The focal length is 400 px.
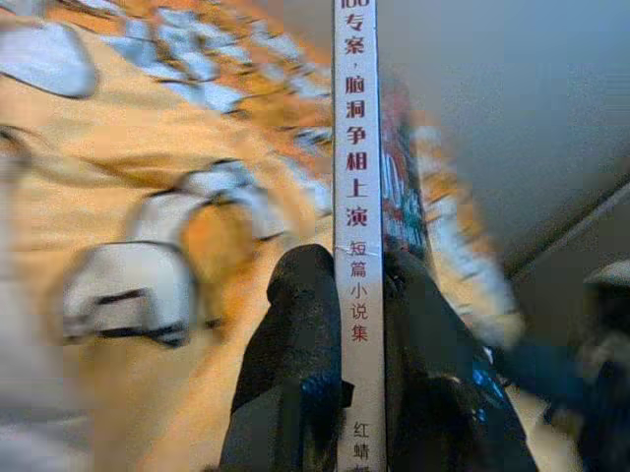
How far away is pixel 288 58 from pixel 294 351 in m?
1.113

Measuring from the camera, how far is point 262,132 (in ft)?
2.164

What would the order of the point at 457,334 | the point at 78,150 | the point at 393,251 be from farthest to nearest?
the point at 78,150
the point at 393,251
the point at 457,334

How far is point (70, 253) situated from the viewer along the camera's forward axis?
0.311 metres

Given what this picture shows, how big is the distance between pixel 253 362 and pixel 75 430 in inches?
11.20

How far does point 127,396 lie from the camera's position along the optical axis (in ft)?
0.875

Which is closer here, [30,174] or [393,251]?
[393,251]

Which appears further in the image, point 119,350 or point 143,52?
point 143,52

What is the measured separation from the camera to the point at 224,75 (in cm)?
75.5

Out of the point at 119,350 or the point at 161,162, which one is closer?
the point at 119,350

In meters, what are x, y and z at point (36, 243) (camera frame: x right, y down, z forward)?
(-0.217, 0.006, 0.311)

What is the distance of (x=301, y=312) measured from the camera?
0.071 m

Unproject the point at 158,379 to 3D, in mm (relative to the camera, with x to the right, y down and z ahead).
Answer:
(-108, 99, 276)

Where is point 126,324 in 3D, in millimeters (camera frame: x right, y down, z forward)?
(-129, 61, 273)

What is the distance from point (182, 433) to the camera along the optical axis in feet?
0.897

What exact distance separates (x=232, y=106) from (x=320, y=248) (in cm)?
63.1

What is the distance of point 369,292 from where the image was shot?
80 millimetres

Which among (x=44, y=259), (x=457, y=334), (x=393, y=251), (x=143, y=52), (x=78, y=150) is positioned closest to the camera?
(x=457, y=334)

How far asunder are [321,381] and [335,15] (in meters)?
0.081

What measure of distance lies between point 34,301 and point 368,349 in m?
0.304

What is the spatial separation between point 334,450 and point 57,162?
1.226ft

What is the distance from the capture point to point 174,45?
0.729 meters

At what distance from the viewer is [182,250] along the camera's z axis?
12.93 inches
